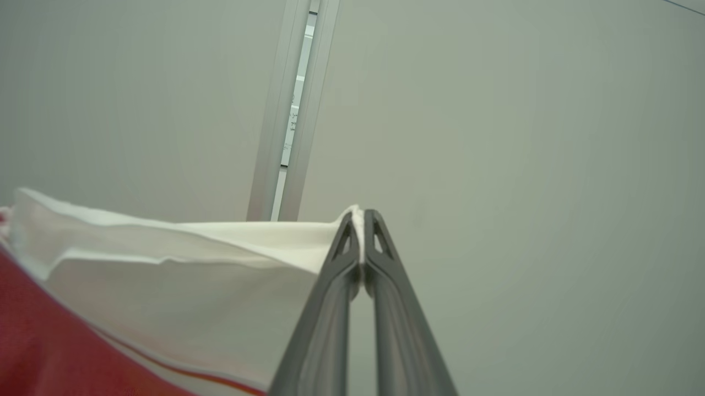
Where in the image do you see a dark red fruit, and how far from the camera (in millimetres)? I can't see the dark red fruit here.
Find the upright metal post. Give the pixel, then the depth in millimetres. <272, 165>, 480 millimetres
